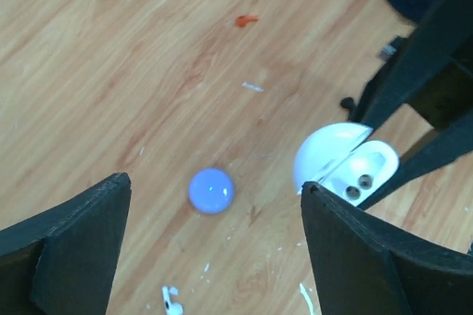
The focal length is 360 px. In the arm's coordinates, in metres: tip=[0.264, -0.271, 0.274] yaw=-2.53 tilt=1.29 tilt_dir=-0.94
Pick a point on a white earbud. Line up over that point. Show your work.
White earbud: at (174, 309)
Spot straight below the gripper: (231, 254)
Error right in the picture ≈ -0.056 m
Error up in the picture ≈ -0.056 m
Picture right, in the arm's axes = (cos(yaw), sin(yaw)) = (cos(-2.53), sin(-2.53)) = (-0.819, -0.574)
Picture up, in the arm's axes = (-sin(yaw), cos(yaw)) = (0.574, -0.819)
Move = error right × picture right + error up × picture up = -0.056 × (-0.819, -0.574) + (-0.056) × (0.574, -0.819) = (0.014, 0.078) m
Goal = tip + move = (0.264, -0.271) + (0.014, 0.078) = (0.278, -0.193) m
Length of the move = √(0.014² + 0.078²) = 0.079 m
Lined up already (within 0.02 m)? 0.079 ≥ 0.02, so no
